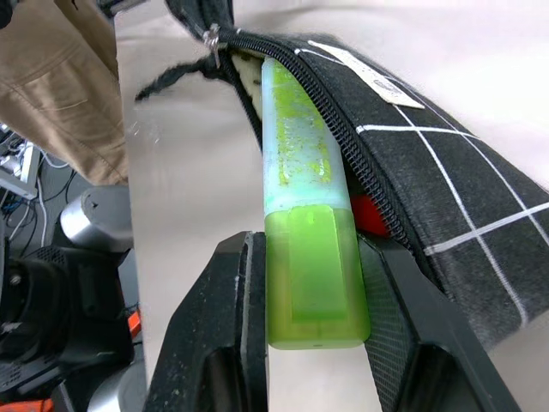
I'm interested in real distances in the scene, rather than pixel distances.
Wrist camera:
Measured point to point, point (278, 156) and point (322, 319) are 51 millimeters apart.
Measured point to point, point (159, 45) and point (336, 154) are 278 millimeters apart.
Measured point to point, point (19, 277) and point (356, 82) are 328 millimeters apart.
When point (322, 319) and point (159, 45) are compared by camera distance, the farther is point (159, 45).
Relative to the camera, point (336, 154) sits at a depth of 105 millimeters.
Along the camera's viewing axis, point (19, 277) is 299 millimeters out.
From the viewpoint of this photo, point (428, 304) is 65 millimeters away.
